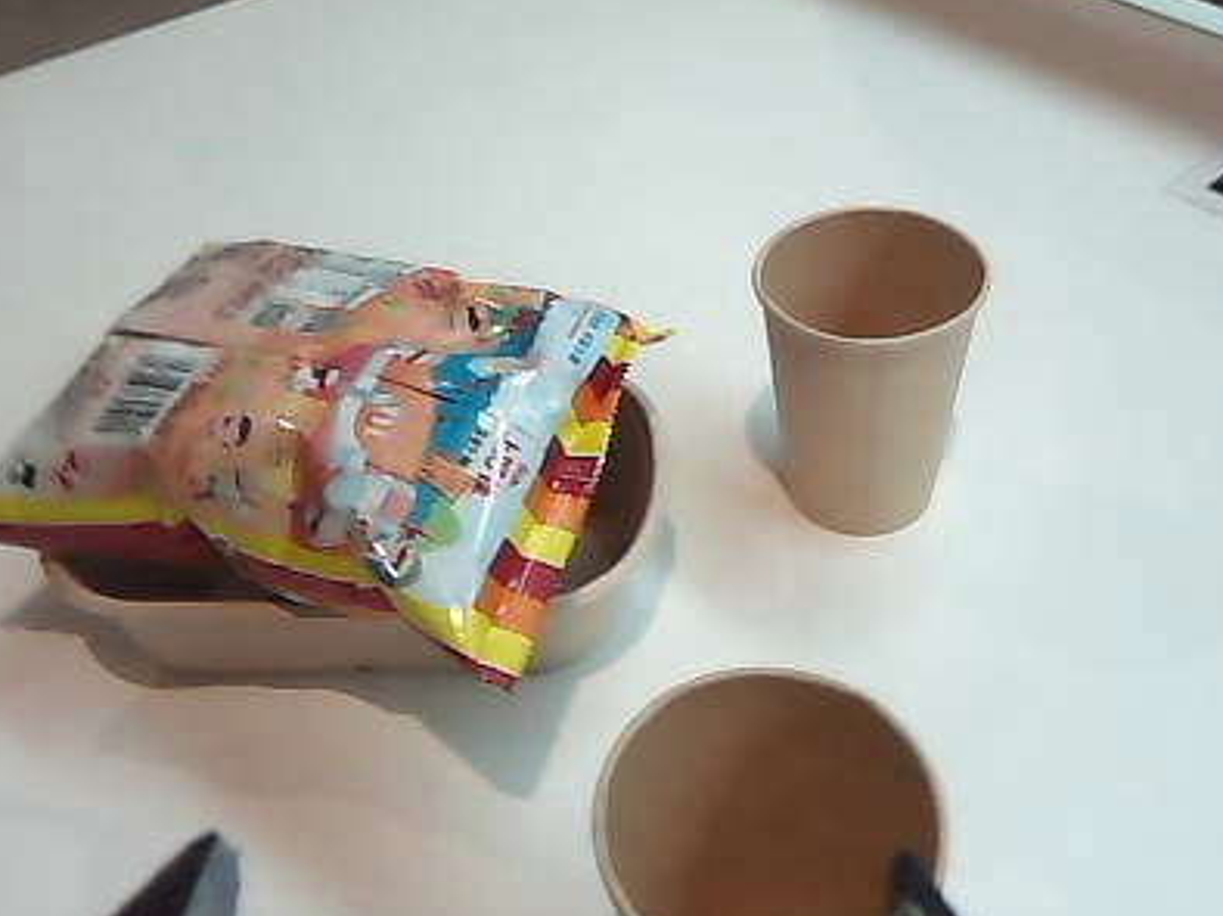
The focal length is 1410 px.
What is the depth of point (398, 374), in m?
0.387
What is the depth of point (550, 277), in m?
0.609
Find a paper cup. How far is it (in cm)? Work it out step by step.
Position in the image: (873, 290)
Endpoints: (870, 209), (870, 532)
Apparent size = 532 - 209 = 323 px
Real size ~ 10.9 cm
Depth = focal length * real size / apparent size = 1410 * 10.9 / 323 = 47.6 cm
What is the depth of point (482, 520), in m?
0.364
